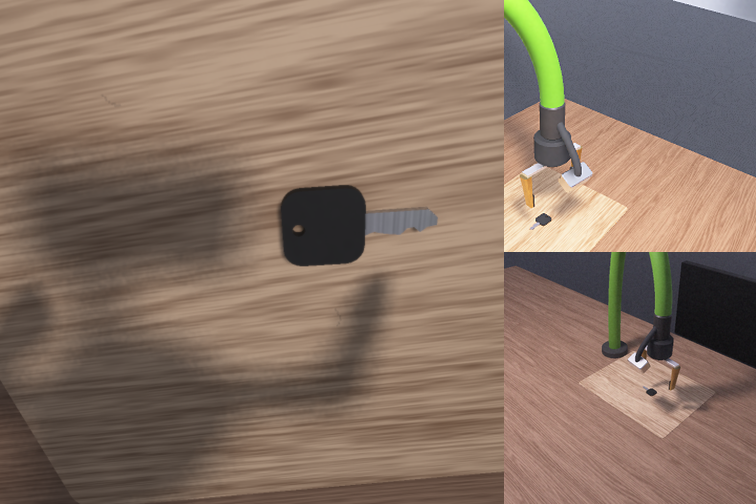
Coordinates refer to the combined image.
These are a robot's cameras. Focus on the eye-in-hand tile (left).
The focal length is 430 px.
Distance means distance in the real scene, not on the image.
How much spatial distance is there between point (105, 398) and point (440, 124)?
0.16 metres

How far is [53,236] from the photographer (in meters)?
0.14

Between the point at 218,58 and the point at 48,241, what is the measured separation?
8.2 centimetres

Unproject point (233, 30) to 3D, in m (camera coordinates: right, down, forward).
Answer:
(-0.005, -0.059, 0.114)

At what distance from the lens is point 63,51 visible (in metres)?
0.12

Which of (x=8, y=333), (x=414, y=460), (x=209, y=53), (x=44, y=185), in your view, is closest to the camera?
(x=209, y=53)

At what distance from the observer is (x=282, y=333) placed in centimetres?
16.0

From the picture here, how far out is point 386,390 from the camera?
0.17 metres

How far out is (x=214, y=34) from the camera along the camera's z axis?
114 millimetres

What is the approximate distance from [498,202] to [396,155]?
0.123ft

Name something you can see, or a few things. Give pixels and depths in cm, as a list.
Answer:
- key [338, 224]: 13.4 cm

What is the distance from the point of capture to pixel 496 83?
116 millimetres

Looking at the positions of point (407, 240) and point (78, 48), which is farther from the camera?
point (407, 240)

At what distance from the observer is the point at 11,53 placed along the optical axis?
0.391 ft

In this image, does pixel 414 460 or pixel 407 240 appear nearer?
pixel 407 240

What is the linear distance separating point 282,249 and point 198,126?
48 millimetres

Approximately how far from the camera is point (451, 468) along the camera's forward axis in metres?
0.19

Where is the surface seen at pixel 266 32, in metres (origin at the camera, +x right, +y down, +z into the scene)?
(0.004, -0.058, 0.113)
